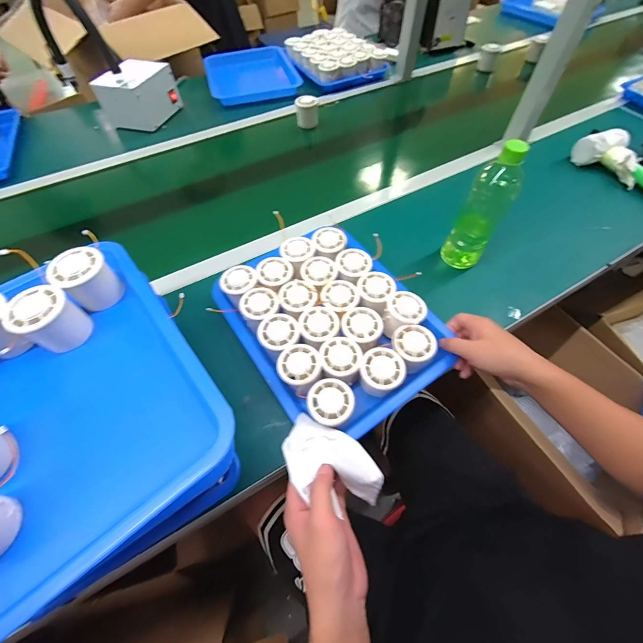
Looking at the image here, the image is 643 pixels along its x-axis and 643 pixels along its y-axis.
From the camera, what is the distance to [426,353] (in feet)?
1.415

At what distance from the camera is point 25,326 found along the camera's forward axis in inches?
12.38

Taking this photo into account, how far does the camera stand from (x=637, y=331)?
0.963m

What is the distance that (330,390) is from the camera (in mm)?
405

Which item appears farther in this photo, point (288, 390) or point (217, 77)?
point (217, 77)

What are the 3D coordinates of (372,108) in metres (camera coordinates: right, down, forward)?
(0.164, -0.687, 1.011)

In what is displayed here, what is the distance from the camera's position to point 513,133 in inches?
30.40

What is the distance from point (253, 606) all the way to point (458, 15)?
1.716 meters

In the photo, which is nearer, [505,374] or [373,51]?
[505,374]

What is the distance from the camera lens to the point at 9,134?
32.74 inches

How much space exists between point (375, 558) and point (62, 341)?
0.542 metres

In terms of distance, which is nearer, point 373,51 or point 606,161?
point 606,161

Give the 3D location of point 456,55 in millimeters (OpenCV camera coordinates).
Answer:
(475, -939, 1104)

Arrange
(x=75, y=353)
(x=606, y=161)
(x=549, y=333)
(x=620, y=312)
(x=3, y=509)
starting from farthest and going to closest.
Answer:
(x=620, y=312) > (x=549, y=333) > (x=606, y=161) > (x=75, y=353) > (x=3, y=509)

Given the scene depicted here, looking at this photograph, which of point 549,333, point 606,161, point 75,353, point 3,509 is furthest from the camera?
point 549,333

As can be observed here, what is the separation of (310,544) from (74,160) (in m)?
1.049

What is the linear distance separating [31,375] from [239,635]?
70.7 centimetres

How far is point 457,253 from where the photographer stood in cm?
56.8

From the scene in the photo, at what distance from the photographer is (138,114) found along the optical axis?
2.588 ft

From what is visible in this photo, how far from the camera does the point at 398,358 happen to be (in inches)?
16.68

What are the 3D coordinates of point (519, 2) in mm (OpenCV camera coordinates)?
(816, -1317, 1289)

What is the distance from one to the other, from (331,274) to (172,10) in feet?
4.056

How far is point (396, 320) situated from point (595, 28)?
218.0cm
